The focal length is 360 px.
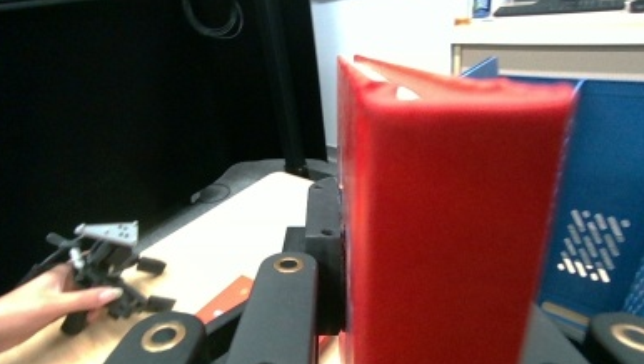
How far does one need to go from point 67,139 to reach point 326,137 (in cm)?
117.8

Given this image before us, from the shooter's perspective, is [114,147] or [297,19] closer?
[114,147]

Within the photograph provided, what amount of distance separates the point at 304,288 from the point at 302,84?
1714 mm

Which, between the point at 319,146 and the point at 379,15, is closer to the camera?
the point at 379,15

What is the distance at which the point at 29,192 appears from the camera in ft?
4.031

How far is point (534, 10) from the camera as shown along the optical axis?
4.573ft

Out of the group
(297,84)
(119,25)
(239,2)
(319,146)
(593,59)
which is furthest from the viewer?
(319,146)

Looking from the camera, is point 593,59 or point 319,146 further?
point 319,146

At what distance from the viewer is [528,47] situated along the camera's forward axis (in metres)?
1.307

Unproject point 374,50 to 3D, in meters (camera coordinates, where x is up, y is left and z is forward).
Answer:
(0.613, -0.247, 1.690)

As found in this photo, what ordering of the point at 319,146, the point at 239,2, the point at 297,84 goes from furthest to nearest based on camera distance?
the point at 319,146, the point at 297,84, the point at 239,2

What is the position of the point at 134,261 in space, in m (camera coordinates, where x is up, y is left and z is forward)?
(-0.122, 0.289, 0.561)

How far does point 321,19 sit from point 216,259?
1.524m

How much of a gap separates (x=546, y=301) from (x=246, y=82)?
5.227ft

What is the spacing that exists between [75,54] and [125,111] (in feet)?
0.835

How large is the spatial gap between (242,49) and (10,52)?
0.831 m

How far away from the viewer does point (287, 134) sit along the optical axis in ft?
5.970

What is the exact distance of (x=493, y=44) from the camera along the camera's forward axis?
4.485 feet

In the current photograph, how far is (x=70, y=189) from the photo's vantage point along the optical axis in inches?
52.50

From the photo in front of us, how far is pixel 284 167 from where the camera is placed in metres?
2.049

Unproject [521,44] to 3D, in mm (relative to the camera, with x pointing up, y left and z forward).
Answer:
(507, -734, 1311)

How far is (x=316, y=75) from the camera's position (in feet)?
5.484

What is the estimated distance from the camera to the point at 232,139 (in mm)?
1918
